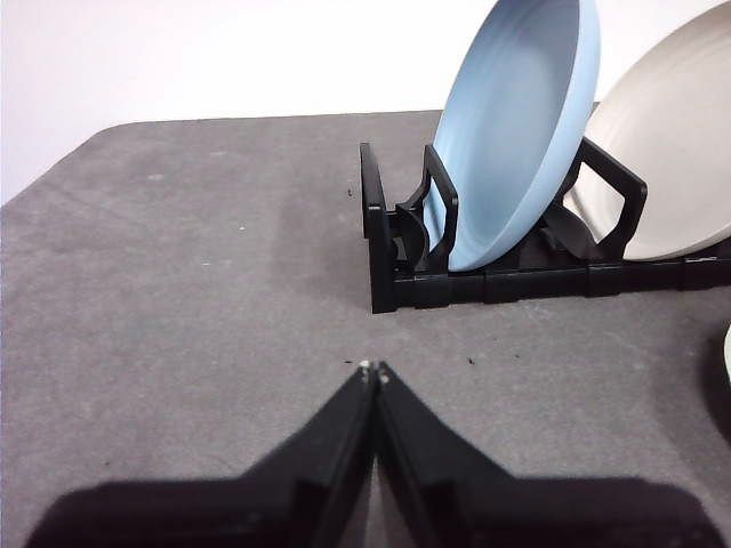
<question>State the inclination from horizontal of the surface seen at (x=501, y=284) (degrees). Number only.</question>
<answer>80</answer>
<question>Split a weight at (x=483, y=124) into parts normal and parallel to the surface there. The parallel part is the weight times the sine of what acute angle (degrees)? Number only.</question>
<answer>67</answer>
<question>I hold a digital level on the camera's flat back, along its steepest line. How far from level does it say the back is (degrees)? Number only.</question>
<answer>57</answer>
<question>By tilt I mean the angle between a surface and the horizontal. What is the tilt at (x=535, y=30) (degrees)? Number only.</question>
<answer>87</answer>
